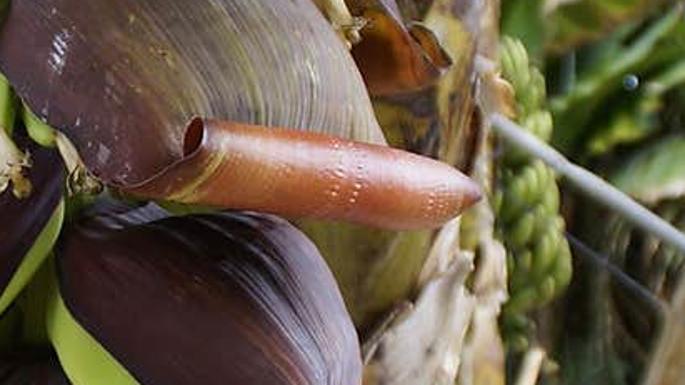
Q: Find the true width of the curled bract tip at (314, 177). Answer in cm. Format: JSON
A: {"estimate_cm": 2.4}
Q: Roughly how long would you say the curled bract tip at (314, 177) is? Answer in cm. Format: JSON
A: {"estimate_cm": 9.3}
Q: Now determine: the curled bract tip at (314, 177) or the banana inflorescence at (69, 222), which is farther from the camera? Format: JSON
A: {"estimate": "banana inflorescence"}
